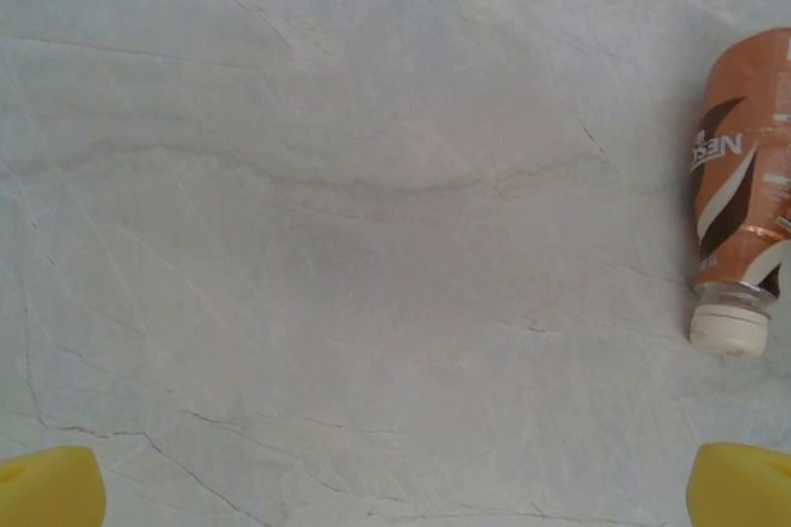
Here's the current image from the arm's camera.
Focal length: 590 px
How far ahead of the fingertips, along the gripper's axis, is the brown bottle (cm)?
20.1cm
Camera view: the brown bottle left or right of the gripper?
right
